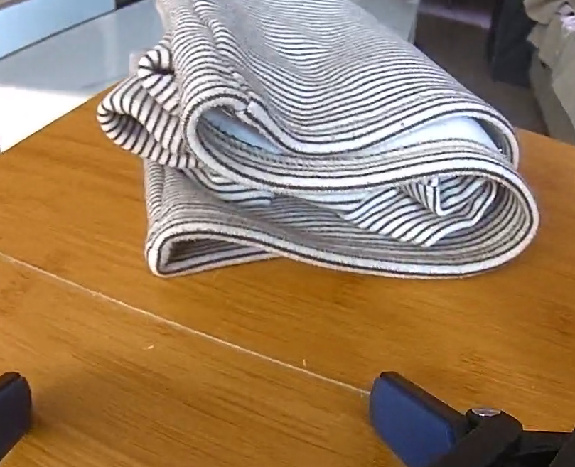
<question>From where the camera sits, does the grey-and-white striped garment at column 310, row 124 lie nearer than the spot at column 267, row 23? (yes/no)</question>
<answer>yes</answer>
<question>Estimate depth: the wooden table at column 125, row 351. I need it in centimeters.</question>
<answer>I'd say 16.5 centimeters.</answer>
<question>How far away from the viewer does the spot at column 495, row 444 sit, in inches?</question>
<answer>Approximately 3.5 inches.</answer>
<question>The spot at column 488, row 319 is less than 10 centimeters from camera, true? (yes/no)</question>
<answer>no</answer>
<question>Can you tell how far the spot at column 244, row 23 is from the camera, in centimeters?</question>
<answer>The camera is 22.0 centimeters from the spot at column 244, row 23.</answer>
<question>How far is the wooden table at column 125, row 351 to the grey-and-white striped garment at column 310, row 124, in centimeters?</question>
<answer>~10.1 centimeters</answer>
